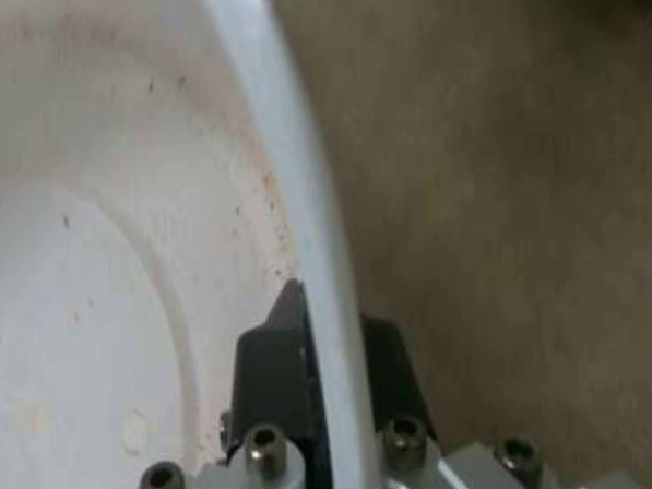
A string stretched from the point at (63, 128) to the point at (12, 260) would measure 4.2 cm.
The point at (67, 11) is at a depth of 17.3 cm.
The z-distance from the camera to the point at (92, 439) is 18.0 cm.
The scene depth at the point at (115, 481) is 17.8 cm.
The distance from the camera to the point at (63, 289) is 18.4 cm.
The z-distance from the camera to the point at (63, 128) is 18.3 cm.
Looking through the camera, the point at (12, 260) is about 18.6 cm away.
